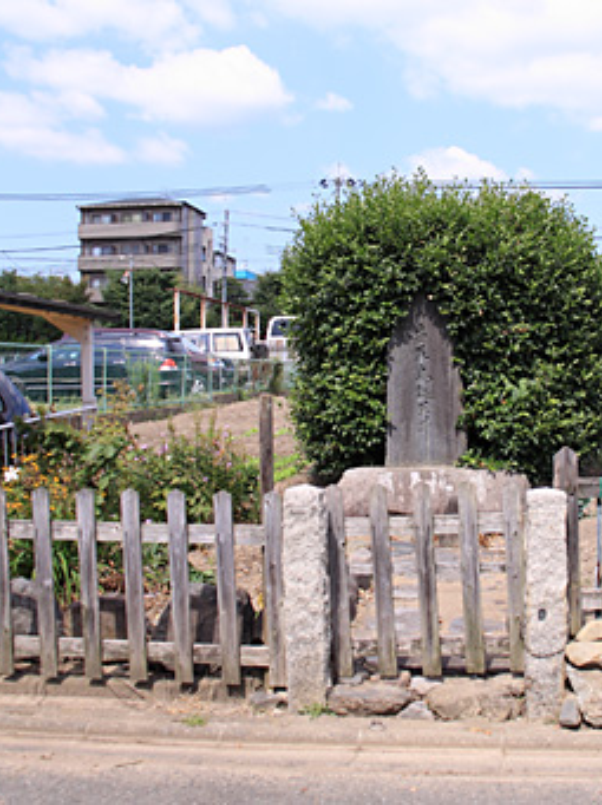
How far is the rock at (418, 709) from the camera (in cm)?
458.2
